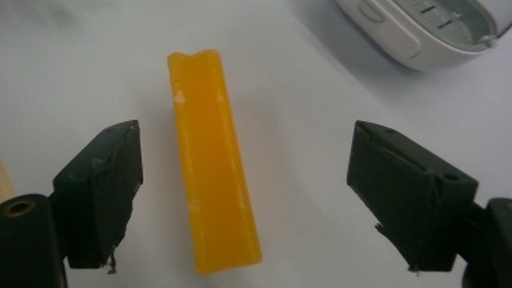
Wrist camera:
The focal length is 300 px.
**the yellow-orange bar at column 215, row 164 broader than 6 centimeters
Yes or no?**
No

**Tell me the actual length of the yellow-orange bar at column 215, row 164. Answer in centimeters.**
10.8 centimeters

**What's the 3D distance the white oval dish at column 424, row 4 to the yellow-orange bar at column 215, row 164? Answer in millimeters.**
213 millimeters

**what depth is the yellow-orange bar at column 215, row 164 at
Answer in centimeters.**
14.6 centimeters

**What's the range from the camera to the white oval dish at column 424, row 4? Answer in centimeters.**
23.0 centimeters

